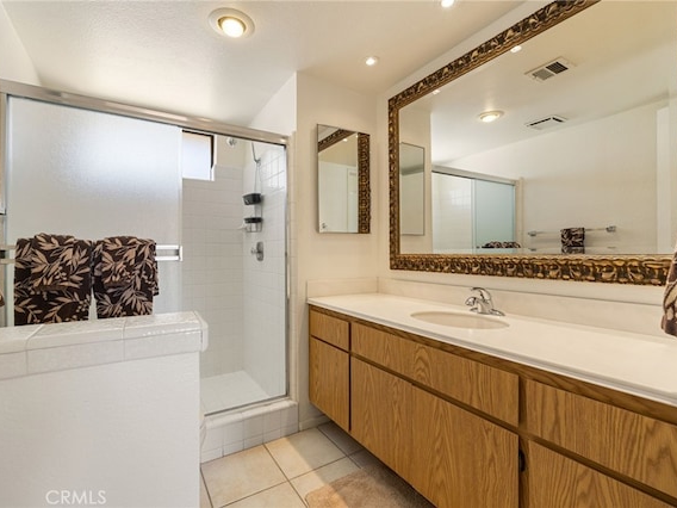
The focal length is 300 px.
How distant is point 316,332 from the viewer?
1.89 metres

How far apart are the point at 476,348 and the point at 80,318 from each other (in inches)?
53.5

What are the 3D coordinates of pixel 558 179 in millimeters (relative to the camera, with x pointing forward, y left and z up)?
(1356, -945, 323)

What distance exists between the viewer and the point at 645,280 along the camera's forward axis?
1.11 metres

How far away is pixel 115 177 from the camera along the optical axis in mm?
1682

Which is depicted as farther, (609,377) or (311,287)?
(311,287)

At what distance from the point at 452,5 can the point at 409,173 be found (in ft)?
2.83

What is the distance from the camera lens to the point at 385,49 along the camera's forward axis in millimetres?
1730

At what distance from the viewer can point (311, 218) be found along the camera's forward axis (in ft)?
6.63

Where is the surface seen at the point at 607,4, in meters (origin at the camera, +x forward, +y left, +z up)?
(1.19, -1.01, 0.95)

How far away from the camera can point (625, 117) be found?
118cm

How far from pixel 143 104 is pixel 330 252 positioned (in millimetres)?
1812

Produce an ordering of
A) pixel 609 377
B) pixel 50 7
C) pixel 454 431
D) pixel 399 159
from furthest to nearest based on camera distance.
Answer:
pixel 399 159
pixel 50 7
pixel 454 431
pixel 609 377

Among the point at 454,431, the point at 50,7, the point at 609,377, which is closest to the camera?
the point at 609,377

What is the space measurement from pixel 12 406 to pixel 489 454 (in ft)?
4.05

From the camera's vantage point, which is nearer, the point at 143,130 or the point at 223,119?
the point at 143,130

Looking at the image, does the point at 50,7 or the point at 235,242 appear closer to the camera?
the point at 50,7

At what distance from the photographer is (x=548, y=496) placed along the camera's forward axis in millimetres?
841

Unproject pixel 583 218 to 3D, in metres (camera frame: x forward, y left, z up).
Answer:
(1.28, -0.99, 0.14)

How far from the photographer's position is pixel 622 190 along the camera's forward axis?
1185 millimetres

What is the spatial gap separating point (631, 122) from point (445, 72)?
95 centimetres

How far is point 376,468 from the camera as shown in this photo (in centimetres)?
160

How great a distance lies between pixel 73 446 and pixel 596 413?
1.20 meters
